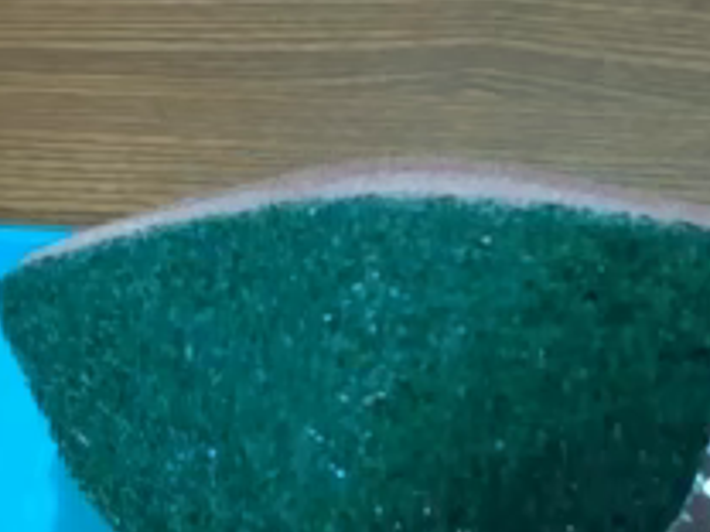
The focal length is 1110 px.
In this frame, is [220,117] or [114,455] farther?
[220,117]

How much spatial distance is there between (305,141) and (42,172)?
10.4 centimetres

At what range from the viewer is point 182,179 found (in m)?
0.429

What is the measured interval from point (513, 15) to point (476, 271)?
0.381 m

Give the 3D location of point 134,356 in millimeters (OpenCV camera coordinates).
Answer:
(-16, 7, 79)

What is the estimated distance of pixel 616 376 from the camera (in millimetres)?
74

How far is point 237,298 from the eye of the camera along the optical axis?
0.076 metres

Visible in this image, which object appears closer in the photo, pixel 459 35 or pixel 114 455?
pixel 114 455

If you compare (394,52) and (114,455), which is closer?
(114,455)

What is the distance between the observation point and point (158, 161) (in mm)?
433

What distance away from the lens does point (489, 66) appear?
0.430 m

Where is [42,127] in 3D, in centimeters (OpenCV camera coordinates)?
(-12.4, -5.4, 44.6)

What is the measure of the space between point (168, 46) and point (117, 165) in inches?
2.19

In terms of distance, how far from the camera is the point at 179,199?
1.394ft

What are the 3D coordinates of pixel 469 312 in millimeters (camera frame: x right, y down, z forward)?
(8, 3, 73)

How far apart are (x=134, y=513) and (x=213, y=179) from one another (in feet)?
1.159

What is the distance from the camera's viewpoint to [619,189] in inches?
15.89

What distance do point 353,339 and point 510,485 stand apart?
1.4 centimetres

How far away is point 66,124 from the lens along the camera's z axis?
1.461ft

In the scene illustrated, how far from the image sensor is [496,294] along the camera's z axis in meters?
0.073
